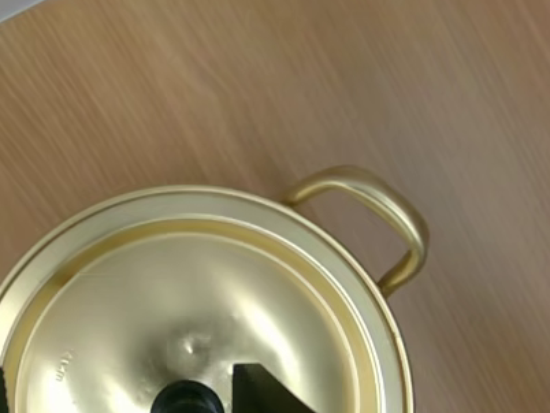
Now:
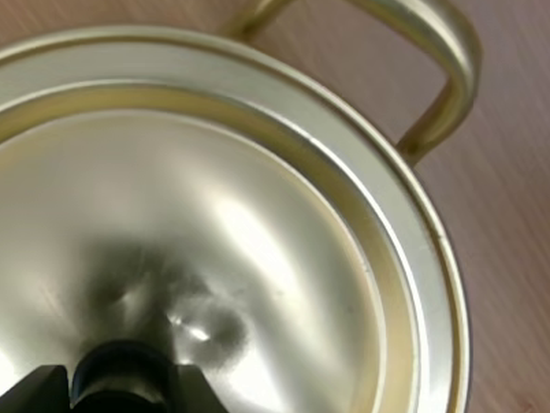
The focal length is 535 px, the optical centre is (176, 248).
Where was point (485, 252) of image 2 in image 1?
[438, 367]
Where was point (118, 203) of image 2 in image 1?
[198, 297]
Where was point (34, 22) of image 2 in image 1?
[132, 164]
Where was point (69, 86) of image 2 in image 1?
[179, 221]
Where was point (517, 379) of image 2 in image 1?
out of view
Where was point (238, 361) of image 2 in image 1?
out of view
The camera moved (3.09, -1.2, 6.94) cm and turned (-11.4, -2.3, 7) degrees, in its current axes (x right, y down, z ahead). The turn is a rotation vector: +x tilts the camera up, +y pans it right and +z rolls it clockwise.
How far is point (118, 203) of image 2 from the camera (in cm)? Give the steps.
In image 1: (198, 297)
Lens distortion: small
Without the rotation = (198, 297) rotated by (11.4, 2.3, -7) degrees = (219, 186)
Disparity in x = 219 - 118 = 101 px
Pixels from centre = 219 - 176 = 43 px
Depth = (focal length * move right - pixels from centre * move ahead) / disparity = (535 * 3.09 - 43 * 6.94) / 101 = (1653.15 - 298.42) / 101 = 1354.73 / 101 = 13.4 cm
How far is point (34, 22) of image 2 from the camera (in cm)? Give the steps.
In image 1: (132, 164)
Lens distortion: small
Without the rotation = (132, 164) rotated by (11.4, 2.3, -7) degrees = (135, 56)
Disparity in x = 135 - 34 = 101 px
Pixels from centre = 135 - 176 = -41 px
Depth = (focal length * move right - pixels from centre * move ahead) / disparity = (535 * 3.09 - (-41) * 6.94) / 101 = (1653.15 - (-284.54)) / 101 = 1937.69 / 101 = 19.2 cm
